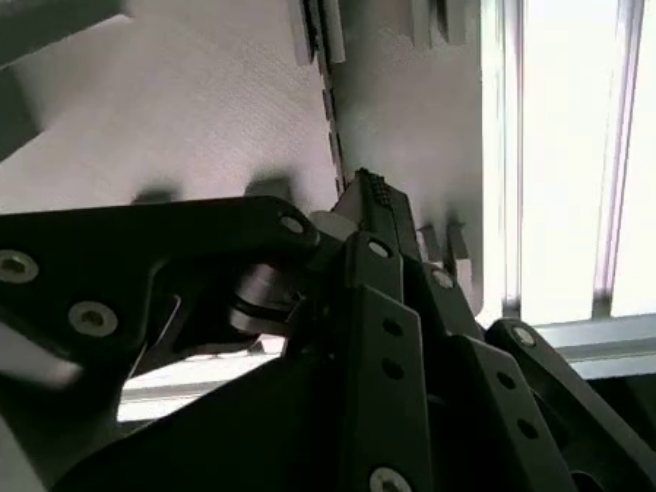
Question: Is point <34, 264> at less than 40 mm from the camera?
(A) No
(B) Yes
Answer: A

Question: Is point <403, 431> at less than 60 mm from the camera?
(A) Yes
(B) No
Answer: B

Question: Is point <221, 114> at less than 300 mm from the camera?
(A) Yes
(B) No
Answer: A

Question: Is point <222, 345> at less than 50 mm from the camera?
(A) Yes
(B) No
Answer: B

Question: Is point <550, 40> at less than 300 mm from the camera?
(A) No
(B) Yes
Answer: B

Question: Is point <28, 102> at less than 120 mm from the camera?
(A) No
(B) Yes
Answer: A

